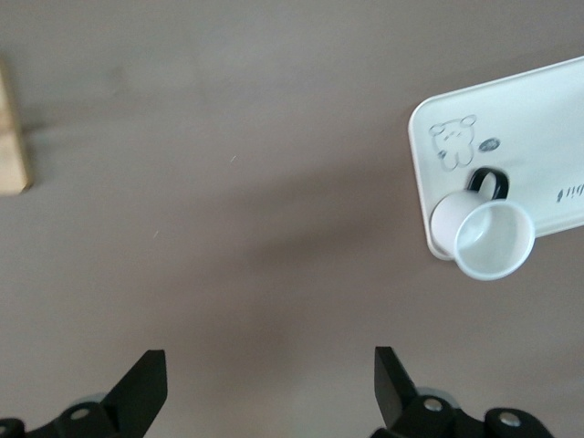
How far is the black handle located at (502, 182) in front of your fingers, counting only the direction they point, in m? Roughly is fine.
around 0.25m
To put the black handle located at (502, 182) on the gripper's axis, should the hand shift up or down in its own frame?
up
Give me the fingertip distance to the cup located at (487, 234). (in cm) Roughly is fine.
around 42cm
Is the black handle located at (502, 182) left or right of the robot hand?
right
